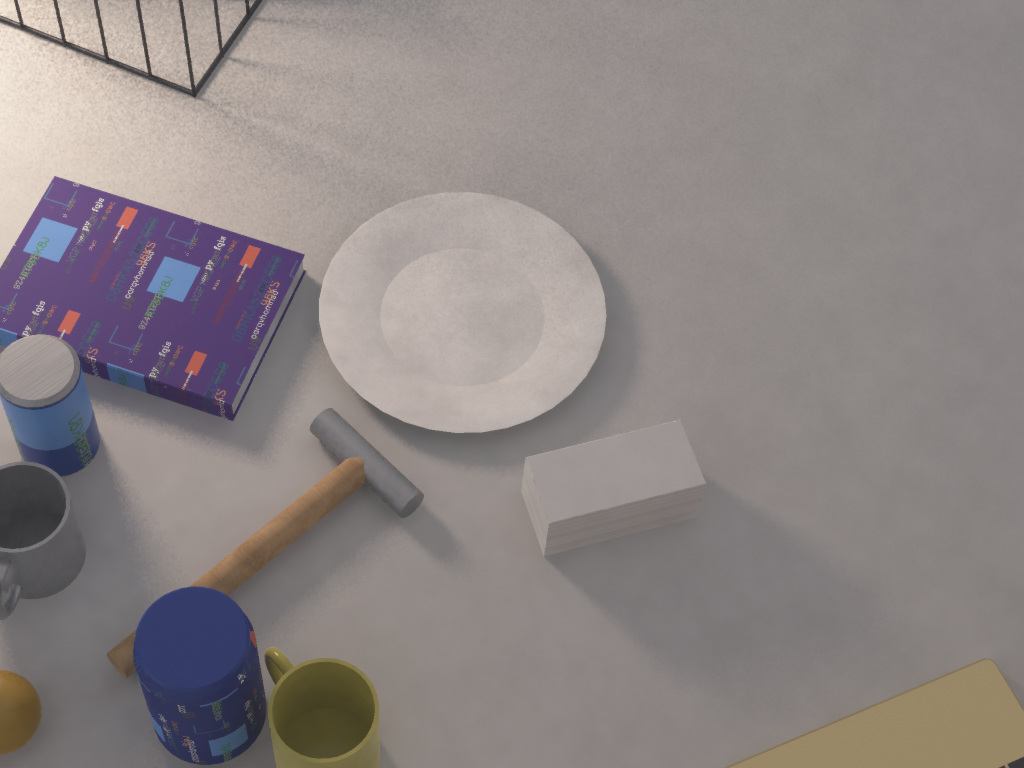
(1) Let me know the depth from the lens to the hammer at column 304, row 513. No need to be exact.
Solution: about 1.5 meters
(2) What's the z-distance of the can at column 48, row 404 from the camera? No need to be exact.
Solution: about 1.4 meters
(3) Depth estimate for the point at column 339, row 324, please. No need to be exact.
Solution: about 1.6 meters
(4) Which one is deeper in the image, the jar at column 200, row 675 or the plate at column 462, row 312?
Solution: the plate
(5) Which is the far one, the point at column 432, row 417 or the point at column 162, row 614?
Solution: the point at column 432, row 417
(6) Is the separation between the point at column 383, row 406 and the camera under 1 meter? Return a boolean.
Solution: false
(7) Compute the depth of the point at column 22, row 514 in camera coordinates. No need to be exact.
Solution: about 1.5 meters
